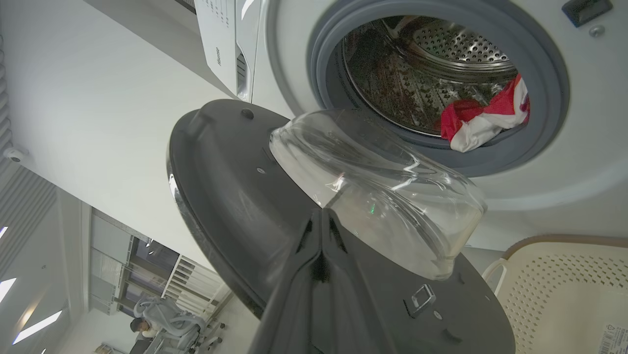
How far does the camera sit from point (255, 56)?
382 mm

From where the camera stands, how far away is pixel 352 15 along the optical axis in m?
0.257

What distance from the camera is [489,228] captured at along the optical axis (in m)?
0.496

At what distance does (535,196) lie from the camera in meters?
0.353

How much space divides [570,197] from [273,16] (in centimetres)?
46.3

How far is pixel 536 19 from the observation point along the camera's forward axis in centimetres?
17.6

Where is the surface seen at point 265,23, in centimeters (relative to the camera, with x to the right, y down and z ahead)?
(-6.1, -22.4, 30.7)

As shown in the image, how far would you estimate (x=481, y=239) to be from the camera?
0.543m

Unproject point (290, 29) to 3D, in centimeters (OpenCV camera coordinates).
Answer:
(-3.0, -22.1, 31.3)

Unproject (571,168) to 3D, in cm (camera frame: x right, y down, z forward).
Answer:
(31.0, -3.4, 27.4)

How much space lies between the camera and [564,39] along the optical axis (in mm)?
175

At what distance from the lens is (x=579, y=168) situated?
10.63 inches

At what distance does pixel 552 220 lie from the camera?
364mm
